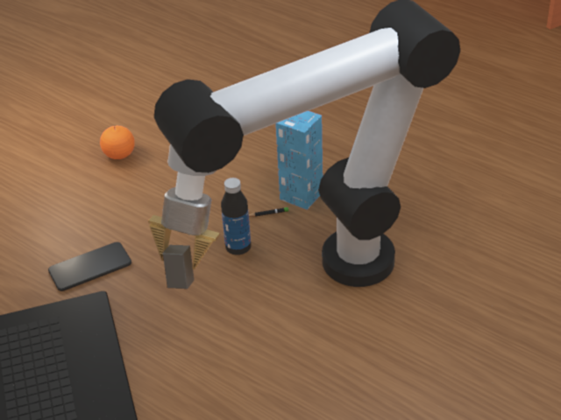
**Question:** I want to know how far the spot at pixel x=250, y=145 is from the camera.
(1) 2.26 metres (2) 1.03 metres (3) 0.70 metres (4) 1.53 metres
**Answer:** (1)

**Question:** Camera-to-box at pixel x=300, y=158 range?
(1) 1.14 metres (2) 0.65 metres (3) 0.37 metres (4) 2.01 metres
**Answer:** (4)

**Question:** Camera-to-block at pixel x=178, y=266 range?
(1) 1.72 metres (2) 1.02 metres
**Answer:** (1)

